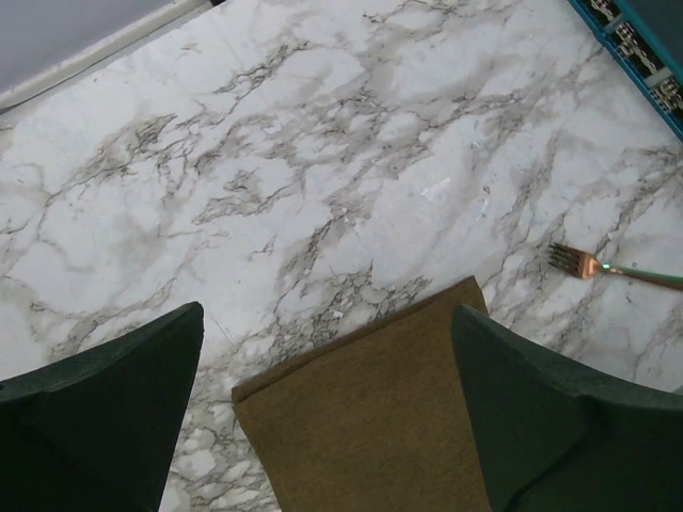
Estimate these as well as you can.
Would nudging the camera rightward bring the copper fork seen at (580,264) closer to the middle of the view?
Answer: Yes.
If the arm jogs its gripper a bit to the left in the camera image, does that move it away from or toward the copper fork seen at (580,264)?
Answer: Away from.
